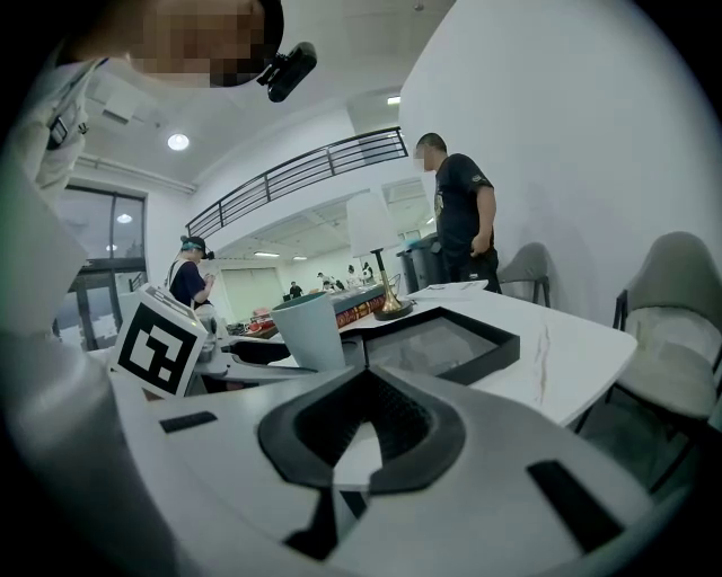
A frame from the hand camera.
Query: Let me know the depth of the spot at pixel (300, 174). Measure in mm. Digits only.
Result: 3077
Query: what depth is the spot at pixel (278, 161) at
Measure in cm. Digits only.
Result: 311.6
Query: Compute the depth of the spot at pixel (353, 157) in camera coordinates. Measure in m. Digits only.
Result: 2.943
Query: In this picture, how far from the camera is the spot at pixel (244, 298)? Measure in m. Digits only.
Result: 5.511
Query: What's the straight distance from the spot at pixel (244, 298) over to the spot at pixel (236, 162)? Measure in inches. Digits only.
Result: 174.4
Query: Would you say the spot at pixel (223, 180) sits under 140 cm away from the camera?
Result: no
